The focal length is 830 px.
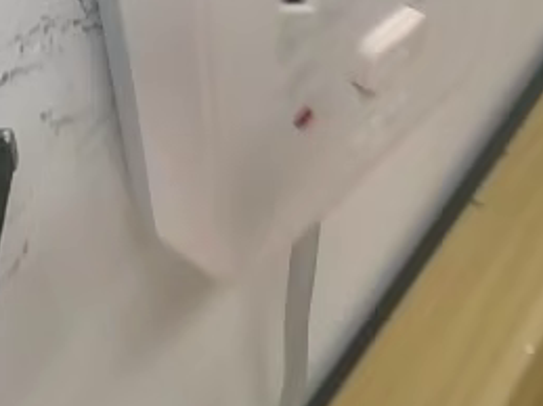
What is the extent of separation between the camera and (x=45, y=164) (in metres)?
0.134

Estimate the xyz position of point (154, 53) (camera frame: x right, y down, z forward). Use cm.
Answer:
(-1.9, -2.4, 12.8)

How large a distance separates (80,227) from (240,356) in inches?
5.01

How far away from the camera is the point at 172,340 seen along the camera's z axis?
0.675ft

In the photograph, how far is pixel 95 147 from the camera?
0.461 ft

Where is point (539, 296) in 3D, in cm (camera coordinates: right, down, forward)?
(11.6, 3.9, 37.2)

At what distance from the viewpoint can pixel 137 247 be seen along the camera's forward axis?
166mm

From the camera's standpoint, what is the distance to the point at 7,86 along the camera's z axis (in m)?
0.120

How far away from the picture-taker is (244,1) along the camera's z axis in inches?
4.97

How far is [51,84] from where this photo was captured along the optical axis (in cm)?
12.6

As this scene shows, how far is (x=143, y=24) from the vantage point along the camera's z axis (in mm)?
123

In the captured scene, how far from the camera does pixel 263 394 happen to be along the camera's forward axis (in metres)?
0.307

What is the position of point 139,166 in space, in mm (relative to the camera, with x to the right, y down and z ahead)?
(-24, -7, 147)
